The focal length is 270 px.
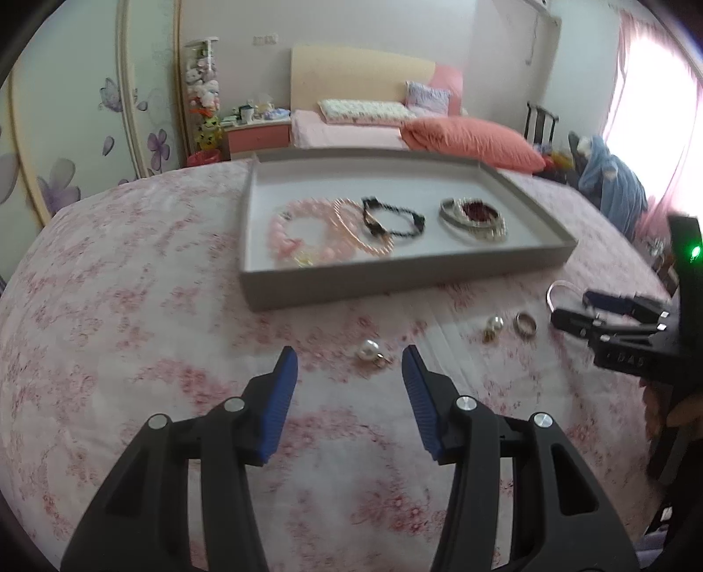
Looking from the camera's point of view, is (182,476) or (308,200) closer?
(182,476)

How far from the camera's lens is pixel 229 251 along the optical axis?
0.206 metres

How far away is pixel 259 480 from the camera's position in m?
0.099

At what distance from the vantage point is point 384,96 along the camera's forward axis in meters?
1.781

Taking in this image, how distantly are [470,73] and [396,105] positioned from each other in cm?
95.6

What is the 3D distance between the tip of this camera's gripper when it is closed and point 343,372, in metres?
0.020

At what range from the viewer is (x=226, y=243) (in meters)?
0.211

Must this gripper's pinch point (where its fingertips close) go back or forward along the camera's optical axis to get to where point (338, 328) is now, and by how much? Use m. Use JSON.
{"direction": "forward", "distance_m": 0.034}

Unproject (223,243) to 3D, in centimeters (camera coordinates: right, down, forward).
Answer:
(-10.8, -3.7, 21.1)

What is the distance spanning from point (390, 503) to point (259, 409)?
8.3 centimetres

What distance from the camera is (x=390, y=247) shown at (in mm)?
215

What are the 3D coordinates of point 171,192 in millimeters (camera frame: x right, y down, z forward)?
(-229, -121, 275)

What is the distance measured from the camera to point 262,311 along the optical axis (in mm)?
168

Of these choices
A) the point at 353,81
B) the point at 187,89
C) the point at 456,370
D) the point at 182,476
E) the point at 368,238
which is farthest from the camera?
the point at 353,81

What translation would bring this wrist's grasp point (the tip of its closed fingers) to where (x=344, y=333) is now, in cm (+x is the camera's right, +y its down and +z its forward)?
(-0.4, -0.7, 3.2)

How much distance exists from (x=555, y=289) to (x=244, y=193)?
30.7 cm

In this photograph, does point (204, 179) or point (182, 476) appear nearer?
point (182, 476)

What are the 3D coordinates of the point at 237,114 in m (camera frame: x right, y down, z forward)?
(-0.840, -1.288, 1.586)

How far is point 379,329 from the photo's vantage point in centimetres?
16.7

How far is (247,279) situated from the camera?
5.70 inches

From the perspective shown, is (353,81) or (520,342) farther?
(353,81)

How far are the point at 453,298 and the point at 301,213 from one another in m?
0.149

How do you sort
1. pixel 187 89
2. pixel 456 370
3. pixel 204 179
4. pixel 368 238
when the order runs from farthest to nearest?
pixel 187 89 > pixel 204 179 > pixel 368 238 > pixel 456 370

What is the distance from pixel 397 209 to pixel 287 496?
0.251 metres

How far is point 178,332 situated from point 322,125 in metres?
1.699

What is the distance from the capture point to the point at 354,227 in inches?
8.62

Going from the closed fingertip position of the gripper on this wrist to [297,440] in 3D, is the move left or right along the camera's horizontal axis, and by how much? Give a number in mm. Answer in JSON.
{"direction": "left", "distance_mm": 26}
